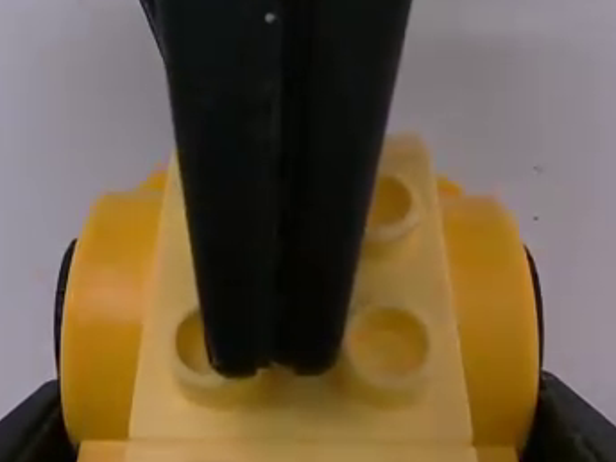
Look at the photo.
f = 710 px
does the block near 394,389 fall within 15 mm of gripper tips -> nope
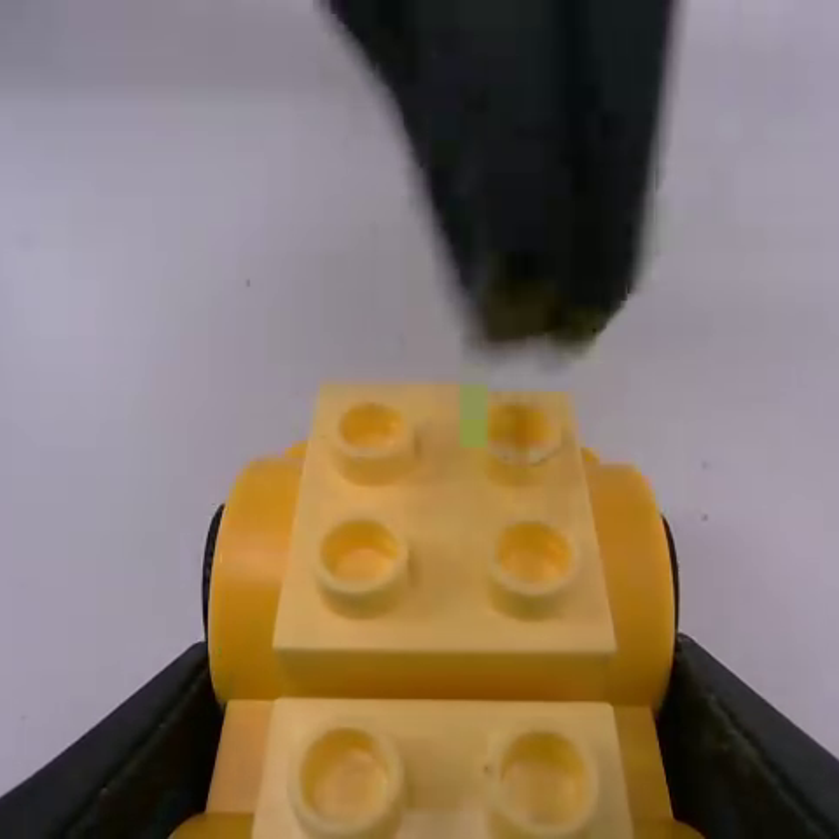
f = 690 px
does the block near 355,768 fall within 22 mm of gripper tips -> nope
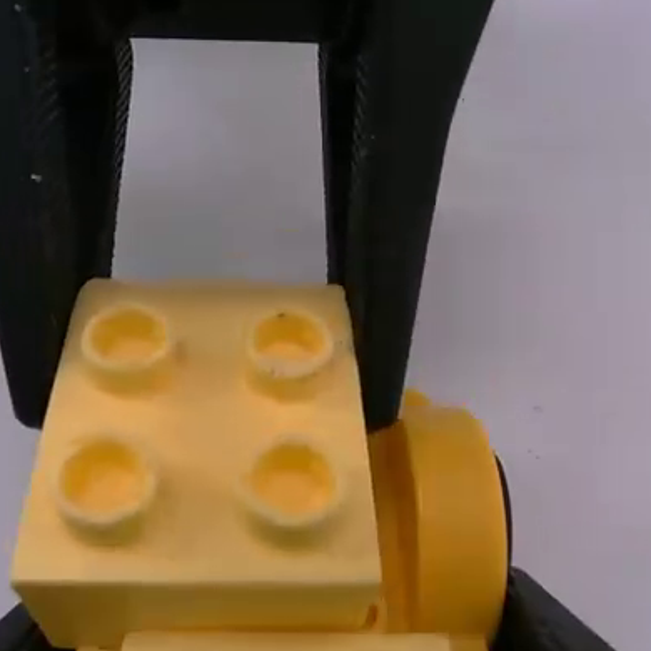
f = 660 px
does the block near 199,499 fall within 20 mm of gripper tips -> nope
